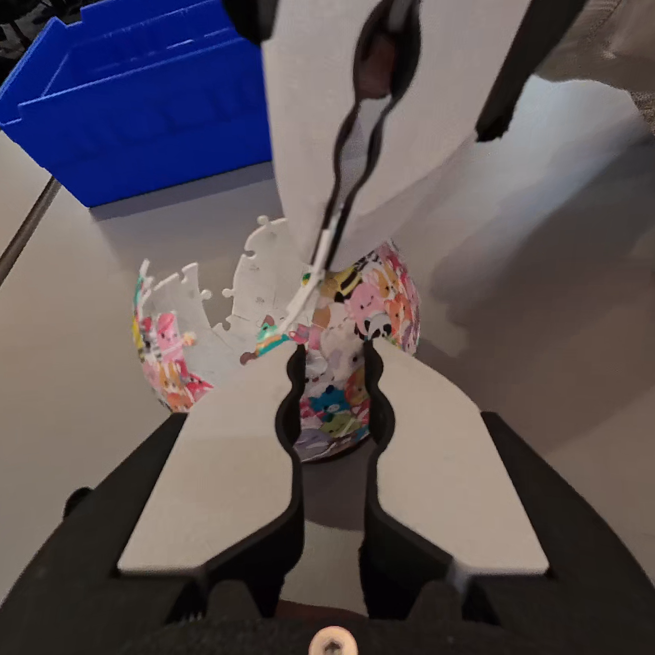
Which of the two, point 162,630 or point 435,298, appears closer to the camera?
point 162,630

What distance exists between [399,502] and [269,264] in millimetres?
122

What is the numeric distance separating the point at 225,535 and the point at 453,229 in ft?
0.953

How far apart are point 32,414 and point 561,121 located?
1.581 feet

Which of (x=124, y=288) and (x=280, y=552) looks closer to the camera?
(x=280, y=552)

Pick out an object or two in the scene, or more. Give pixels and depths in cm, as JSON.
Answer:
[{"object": "grey table", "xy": [586, 414], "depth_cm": 20.6}, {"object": "blue bin", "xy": [141, 113], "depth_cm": 37.4}]

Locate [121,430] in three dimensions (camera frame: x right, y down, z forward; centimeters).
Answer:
(-13.9, 7.2, 27.0)

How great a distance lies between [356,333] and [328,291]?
0.058 feet

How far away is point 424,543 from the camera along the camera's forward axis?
61 millimetres

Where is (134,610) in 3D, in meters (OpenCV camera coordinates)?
(-0.027, 0.040, 0.053)

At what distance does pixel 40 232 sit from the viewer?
0.446 meters

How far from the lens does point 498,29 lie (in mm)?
112

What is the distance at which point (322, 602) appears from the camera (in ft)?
0.592

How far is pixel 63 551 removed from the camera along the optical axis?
0.062 meters

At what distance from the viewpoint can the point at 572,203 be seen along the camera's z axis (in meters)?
0.298

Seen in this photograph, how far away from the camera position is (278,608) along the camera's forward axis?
18.2 cm

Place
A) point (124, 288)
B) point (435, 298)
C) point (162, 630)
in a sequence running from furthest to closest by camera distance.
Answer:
point (124, 288) > point (435, 298) > point (162, 630)

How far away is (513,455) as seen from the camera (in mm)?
78
